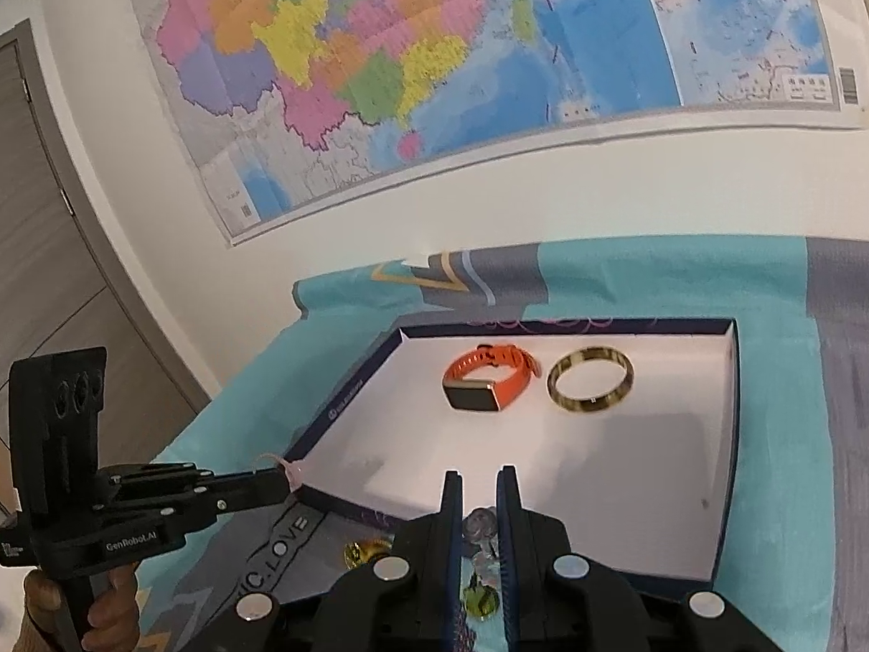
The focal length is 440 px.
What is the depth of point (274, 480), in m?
0.215
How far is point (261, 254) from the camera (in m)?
0.696
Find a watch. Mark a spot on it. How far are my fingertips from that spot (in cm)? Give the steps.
Where the fingertips would meet: at (478, 496), depth ≈ 12.9 cm
Watch: at (463, 392), depth ≈ 31.8 cm
Ahead = object depth - fingertip depth = 31.8 - 12.9 = 18.9 cm
Right of the fingertips ≈ -0.9 cm
Down from the fingertips ≈ -2.4 cm
Total distance = √(ahead² + right² + down²) = √(18.9² + (-0.9)² + (-2.4)²) = 19.1 cm
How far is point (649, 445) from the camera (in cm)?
24.5
